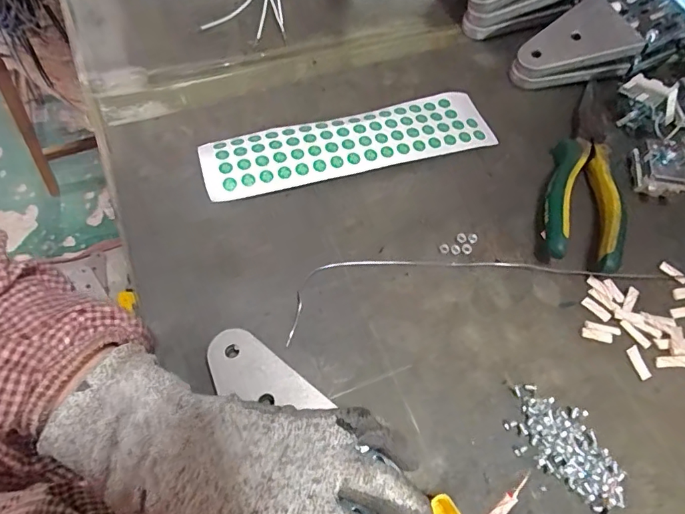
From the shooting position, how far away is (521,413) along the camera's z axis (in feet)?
0.921

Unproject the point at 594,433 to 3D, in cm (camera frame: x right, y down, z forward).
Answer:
(14.9, 10.4, 27.8)

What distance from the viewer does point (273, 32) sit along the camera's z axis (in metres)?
0.408

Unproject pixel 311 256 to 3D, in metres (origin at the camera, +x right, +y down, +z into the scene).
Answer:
(-0.021, -0.001, 0.318)

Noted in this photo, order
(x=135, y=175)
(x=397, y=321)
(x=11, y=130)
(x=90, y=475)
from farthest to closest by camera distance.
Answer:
(x=11, y=130)
(x=135, y=175)
(x=397, y=321)
(x=90, y=475)

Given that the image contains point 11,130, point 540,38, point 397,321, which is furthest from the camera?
point 11,130

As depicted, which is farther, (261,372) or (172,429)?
(261,372)

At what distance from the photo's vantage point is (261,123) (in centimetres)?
36.4

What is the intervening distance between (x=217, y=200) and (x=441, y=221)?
0.160m

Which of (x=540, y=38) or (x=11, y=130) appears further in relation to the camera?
(x=11, y=130)

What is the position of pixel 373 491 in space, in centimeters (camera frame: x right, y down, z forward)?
(1.3, 9.7, 19.5)

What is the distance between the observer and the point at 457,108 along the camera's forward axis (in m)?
0.380

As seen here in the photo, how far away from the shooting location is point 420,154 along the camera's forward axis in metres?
0.354

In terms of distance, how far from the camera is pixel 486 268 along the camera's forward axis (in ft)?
1.066

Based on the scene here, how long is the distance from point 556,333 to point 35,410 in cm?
29.5

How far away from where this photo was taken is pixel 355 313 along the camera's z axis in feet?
0.992

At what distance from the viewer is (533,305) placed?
315mm

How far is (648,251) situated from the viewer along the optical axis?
0.336m

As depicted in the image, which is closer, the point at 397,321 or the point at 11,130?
the point at 397,321

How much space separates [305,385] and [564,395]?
0.521ft

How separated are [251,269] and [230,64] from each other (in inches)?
7.52

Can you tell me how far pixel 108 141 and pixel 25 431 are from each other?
0.214 meters

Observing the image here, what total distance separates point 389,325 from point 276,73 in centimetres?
23.4
